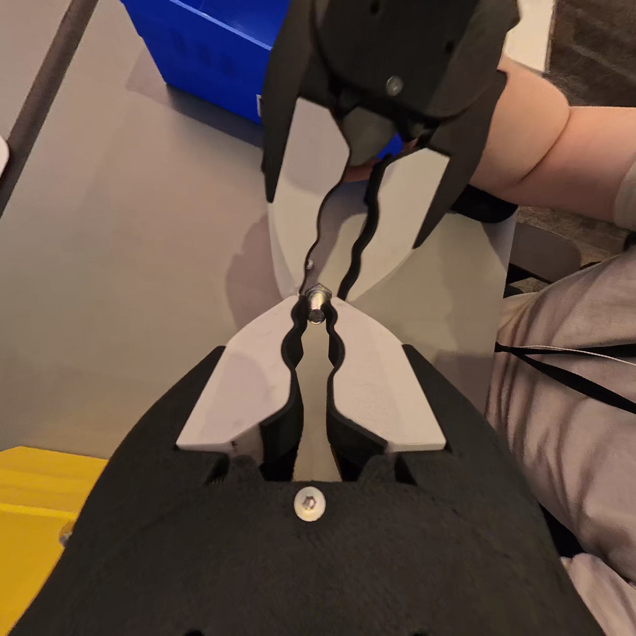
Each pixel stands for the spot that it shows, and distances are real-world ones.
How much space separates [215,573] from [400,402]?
5.3cm

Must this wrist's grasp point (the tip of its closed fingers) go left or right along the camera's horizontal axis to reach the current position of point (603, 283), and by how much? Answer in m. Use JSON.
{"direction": "right", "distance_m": 0.315}

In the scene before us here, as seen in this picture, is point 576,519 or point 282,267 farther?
point 576,519

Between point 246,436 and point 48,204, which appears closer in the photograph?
point 246,436

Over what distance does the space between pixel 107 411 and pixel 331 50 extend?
33.5 centimetres

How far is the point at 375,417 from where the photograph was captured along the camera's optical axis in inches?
2.76

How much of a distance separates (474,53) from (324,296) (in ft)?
0.366

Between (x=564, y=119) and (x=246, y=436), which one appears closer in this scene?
(x=246, y=436)

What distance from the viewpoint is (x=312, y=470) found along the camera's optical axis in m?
0.299

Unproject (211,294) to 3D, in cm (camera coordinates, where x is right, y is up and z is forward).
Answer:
(-11.8, 2.6, 29.7)

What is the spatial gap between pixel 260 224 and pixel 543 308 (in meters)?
0.388

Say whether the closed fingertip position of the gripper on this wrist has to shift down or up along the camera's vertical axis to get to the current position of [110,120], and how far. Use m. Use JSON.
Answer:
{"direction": "up", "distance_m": 0.209}

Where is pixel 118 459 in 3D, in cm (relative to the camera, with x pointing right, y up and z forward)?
(-4.6, -3.2, 6.1)

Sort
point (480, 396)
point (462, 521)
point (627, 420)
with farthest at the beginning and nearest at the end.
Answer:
point (480, 396) → point (627, 420) → point (462, 521)

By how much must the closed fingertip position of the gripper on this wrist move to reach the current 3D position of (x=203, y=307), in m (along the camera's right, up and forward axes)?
(-0.126, 0.002, 0.150)

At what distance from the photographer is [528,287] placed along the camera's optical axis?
3.943ft

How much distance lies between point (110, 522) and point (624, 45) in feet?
8.796

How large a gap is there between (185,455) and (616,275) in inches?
16.67

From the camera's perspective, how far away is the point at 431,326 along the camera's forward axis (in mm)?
342

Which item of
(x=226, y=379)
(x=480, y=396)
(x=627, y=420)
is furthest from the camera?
(x=480, y=396)

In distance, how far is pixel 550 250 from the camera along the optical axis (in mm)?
519

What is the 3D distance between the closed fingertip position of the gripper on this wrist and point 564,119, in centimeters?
33.3

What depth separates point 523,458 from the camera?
330mm

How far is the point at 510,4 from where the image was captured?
95mm

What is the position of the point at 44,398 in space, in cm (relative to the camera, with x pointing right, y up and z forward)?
(-26.5, -7.8, 25.9)

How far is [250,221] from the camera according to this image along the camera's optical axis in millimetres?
312

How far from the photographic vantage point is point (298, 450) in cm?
29.9
